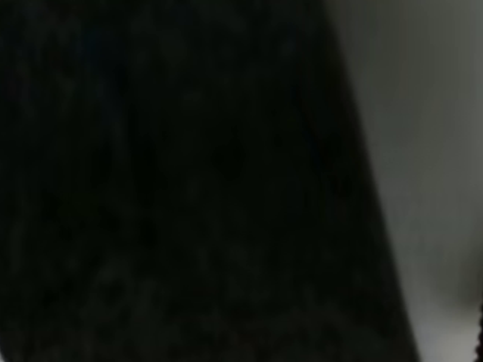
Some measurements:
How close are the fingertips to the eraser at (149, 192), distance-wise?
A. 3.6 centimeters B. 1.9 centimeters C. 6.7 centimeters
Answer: A. 3.6 centimeters
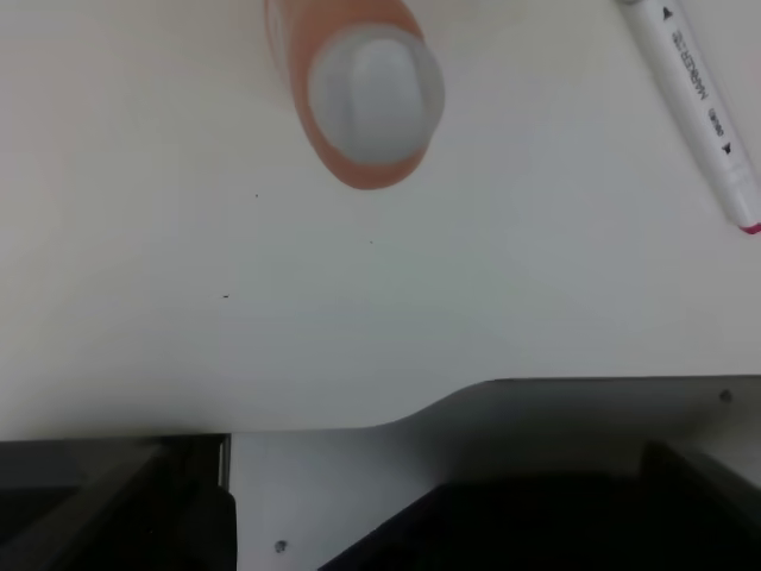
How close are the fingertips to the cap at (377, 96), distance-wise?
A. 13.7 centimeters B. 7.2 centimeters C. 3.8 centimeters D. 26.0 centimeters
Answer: B. 7.2 centimeters
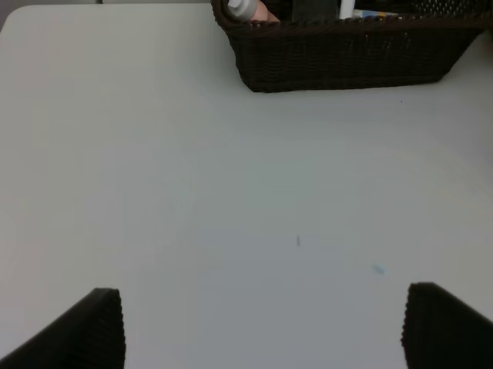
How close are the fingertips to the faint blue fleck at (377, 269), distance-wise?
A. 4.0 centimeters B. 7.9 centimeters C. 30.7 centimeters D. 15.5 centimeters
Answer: C. 30.7 centimeters
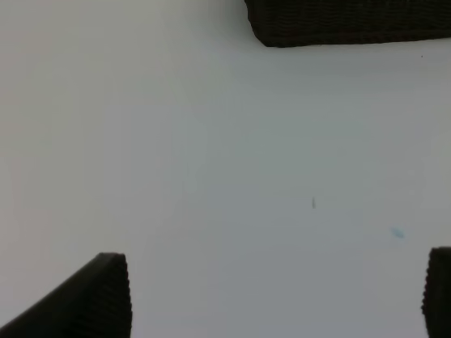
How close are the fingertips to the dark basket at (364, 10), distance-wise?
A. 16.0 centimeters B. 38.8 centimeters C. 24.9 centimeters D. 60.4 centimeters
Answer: B. 38.8 centimeters
